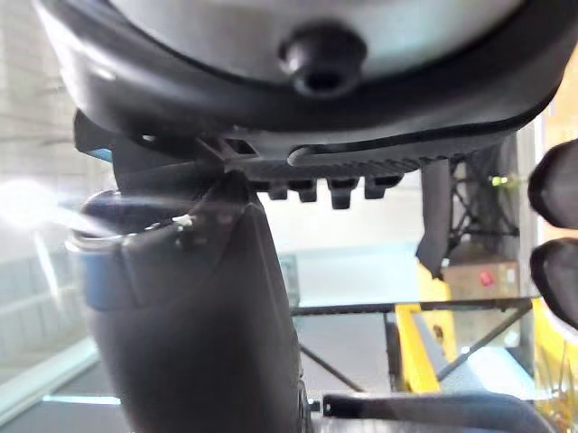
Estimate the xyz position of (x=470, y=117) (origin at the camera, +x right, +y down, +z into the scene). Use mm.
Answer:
(40, -23, 62)

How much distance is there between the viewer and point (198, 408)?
0.064 metres

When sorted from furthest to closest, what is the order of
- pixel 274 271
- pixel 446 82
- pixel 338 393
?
pixel 338 393
pixel 274 271
pixel 446 82

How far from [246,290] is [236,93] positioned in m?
0.044

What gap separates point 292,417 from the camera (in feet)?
0.261

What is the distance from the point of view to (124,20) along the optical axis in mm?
47

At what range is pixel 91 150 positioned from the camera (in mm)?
77

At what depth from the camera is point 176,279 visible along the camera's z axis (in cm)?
5.7

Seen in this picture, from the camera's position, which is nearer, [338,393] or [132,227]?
[132,227]

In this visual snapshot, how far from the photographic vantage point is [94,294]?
0.183 feet

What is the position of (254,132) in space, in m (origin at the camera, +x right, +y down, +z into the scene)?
(-0.009, -0.020, 0.062)

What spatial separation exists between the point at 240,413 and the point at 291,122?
7.1 centimetres

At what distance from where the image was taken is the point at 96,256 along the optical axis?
0.179ft

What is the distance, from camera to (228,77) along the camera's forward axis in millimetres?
56

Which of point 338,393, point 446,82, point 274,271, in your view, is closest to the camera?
point 446,82

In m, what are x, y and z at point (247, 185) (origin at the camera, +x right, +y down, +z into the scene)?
(-0.013, -0.010, 0.076)

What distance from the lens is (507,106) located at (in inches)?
2.37

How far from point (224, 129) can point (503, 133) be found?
69mm

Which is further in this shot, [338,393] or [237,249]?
[338,393]

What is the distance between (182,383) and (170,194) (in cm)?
4.3

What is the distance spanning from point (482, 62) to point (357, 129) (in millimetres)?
26
